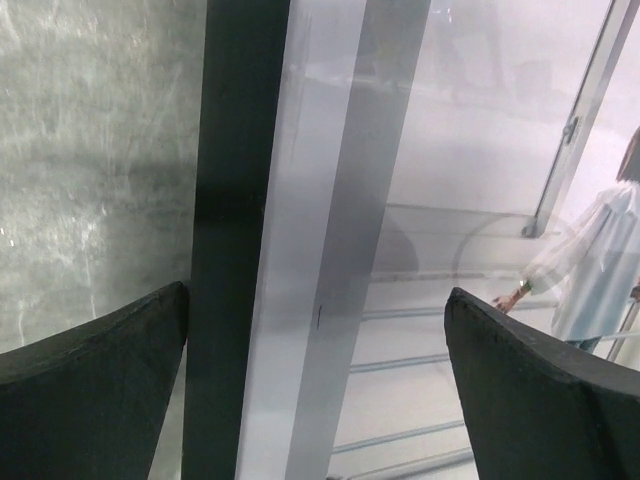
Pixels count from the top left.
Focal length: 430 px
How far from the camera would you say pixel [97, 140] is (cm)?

12.9

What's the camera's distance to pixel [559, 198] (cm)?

16.3

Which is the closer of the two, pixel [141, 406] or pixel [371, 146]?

pixel [141, 406]

